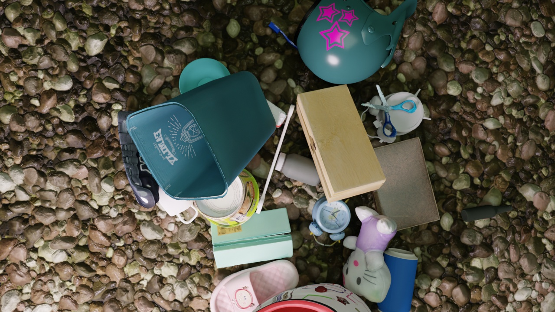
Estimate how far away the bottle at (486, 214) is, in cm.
98.8
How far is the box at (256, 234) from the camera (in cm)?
95.0
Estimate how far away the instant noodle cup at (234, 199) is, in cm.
89.7
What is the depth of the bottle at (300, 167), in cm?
94.4
